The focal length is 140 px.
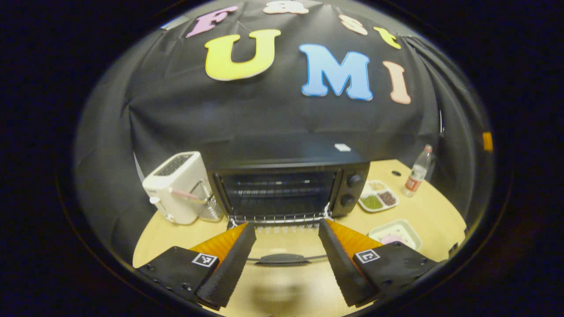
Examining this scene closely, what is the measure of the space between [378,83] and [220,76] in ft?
2.321

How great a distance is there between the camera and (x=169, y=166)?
13.65 inches

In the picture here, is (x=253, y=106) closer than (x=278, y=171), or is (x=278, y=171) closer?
(x=278, y=171)

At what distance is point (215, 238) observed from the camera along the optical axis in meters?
0.096

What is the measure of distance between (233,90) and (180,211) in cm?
51.0

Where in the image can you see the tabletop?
[432, 211]

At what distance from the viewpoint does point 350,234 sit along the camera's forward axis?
0.100m

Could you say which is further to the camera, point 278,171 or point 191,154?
point 191,154

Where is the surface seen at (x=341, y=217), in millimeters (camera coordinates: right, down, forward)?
(162, 180, 336)

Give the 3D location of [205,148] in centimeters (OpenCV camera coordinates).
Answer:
(-35.0, -5.8, 56.4)

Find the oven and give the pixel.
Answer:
(286, 185)

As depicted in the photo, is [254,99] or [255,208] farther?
[254,99]

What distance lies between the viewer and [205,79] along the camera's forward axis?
0.418 meters

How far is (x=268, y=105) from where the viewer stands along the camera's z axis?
506 millimetres

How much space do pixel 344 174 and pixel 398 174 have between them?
502 millimetres

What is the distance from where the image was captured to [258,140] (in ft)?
1.335

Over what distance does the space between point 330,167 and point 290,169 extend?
0.254 ft

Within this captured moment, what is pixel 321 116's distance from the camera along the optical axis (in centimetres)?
53.9

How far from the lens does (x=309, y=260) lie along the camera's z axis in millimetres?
206

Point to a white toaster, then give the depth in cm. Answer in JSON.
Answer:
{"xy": [176, 187], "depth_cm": 27.9}
